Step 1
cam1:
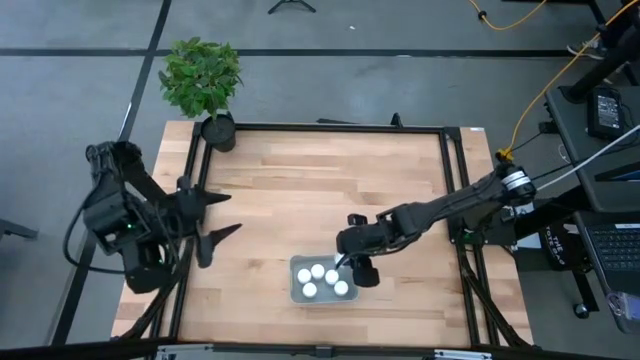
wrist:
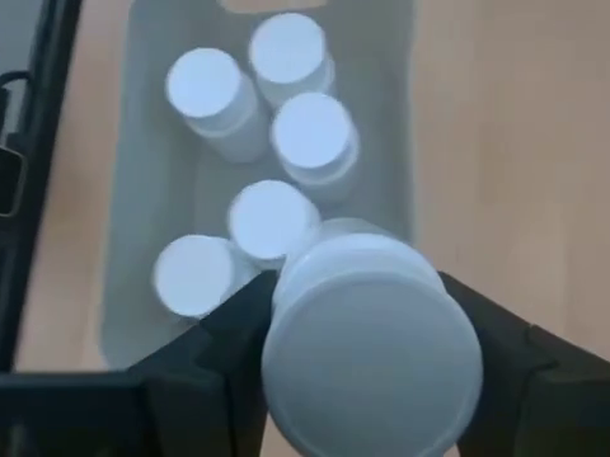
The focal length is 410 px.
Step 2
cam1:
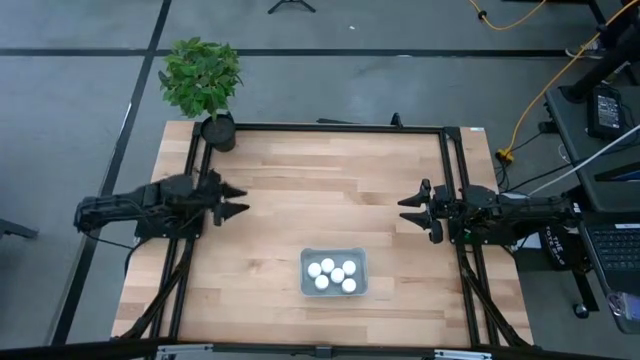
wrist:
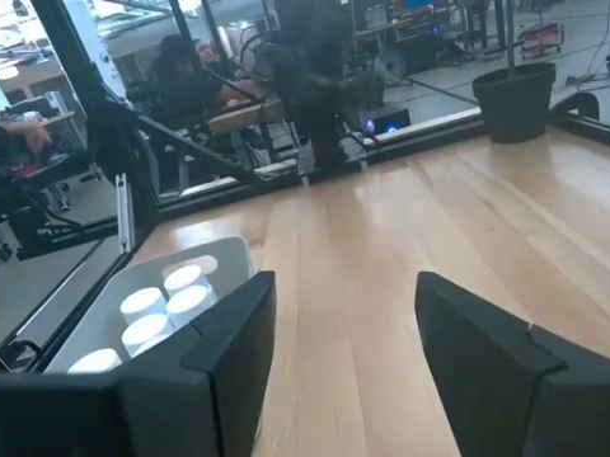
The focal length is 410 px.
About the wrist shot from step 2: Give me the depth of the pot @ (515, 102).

23.9 inches

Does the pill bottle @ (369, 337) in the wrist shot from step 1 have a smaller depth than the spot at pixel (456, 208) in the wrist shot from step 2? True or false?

true

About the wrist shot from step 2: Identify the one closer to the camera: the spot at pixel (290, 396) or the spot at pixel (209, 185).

the spot at pixel (290, 396)

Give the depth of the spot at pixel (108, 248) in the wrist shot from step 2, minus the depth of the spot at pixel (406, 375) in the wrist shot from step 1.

26.8 inches

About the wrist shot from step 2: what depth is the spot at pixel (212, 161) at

29.8 inches

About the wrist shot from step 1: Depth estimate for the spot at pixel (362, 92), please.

10.3 inches

